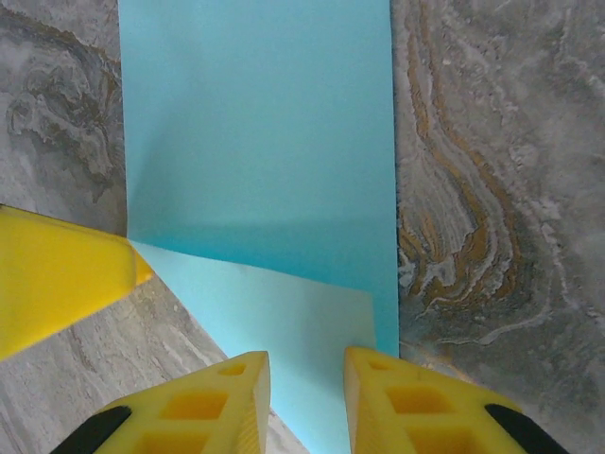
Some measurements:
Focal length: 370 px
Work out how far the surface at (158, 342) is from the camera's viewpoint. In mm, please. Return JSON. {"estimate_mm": 169}
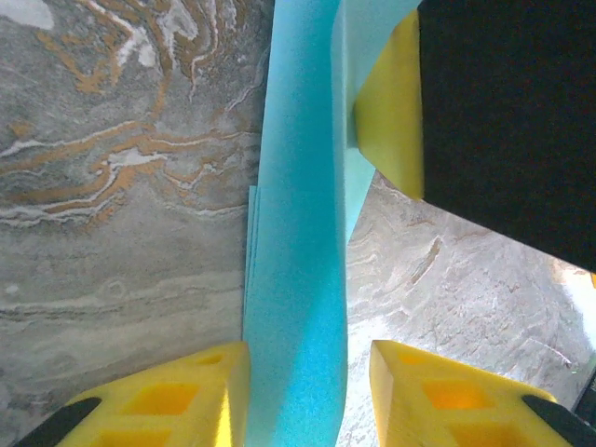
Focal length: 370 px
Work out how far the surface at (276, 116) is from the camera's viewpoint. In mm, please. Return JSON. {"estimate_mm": 95}
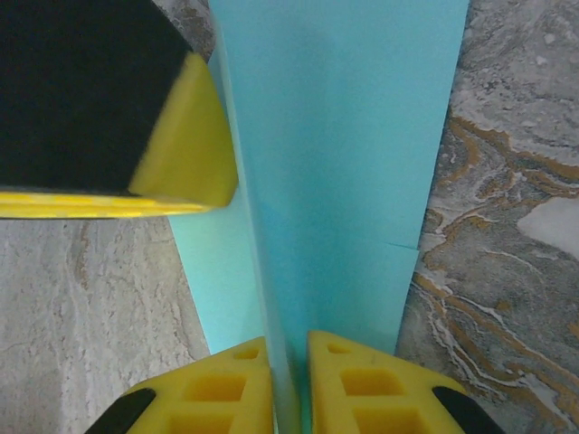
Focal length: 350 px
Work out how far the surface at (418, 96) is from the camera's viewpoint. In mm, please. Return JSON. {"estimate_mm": 104}
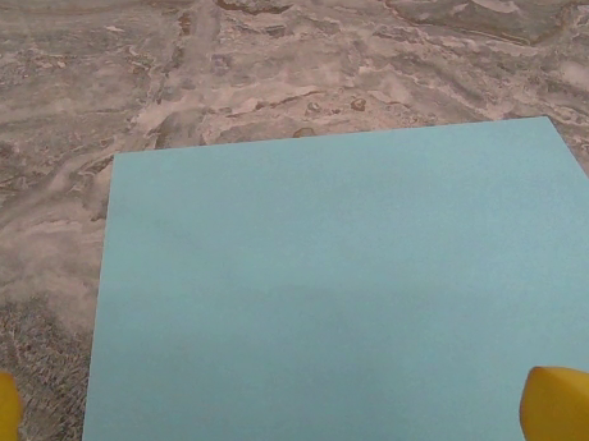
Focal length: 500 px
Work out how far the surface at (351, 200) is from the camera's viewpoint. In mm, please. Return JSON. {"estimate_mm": 204}
